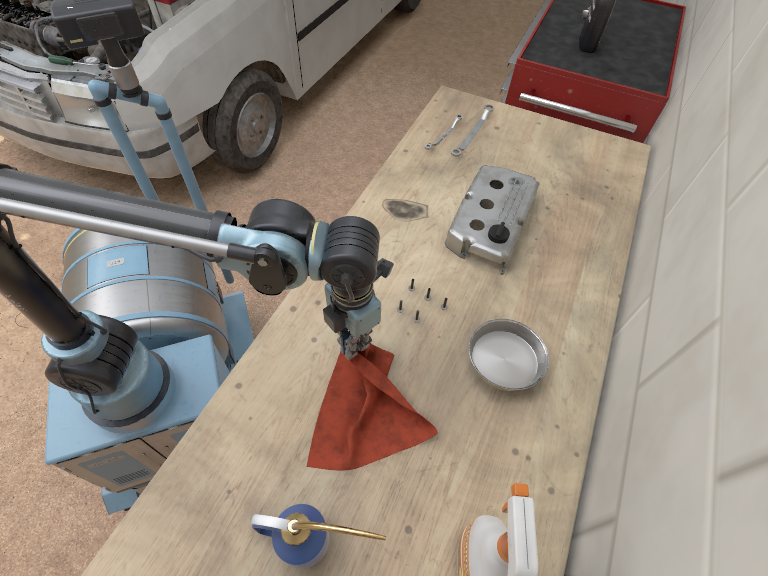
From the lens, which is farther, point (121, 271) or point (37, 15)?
point (37, 15)

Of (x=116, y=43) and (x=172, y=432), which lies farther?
(x=172, y=432)

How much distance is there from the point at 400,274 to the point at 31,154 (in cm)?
260.4

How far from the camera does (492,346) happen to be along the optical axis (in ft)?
2.980

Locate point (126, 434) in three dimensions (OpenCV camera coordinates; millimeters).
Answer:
(-607, 345, 1085)

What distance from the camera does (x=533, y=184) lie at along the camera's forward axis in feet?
3.716

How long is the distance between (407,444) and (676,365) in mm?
431

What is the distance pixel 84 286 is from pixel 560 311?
121.4 cm

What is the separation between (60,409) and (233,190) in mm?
1554

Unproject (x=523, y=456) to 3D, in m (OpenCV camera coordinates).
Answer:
(0.242, 0.292, 0.798)

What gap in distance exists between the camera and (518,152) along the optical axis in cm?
128.3

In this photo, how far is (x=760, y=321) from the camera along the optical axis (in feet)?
1.532

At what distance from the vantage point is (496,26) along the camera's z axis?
3.613m

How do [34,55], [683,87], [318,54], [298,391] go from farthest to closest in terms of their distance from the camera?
[318,54] → [34,55] → [683,87] → [298,391]

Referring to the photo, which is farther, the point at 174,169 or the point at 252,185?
the point at 252,185

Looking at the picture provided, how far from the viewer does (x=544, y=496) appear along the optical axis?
76.1 centimetres

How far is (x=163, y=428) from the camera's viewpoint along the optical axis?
3.619 ft

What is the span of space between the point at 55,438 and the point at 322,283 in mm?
732

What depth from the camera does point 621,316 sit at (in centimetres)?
95.2

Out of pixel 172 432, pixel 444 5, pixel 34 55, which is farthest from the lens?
pixel 444 5

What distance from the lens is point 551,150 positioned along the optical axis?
1294mm

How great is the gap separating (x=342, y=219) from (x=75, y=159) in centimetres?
197.6

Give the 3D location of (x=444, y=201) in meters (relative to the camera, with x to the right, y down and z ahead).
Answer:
(0.152, -0.218, 1.159)
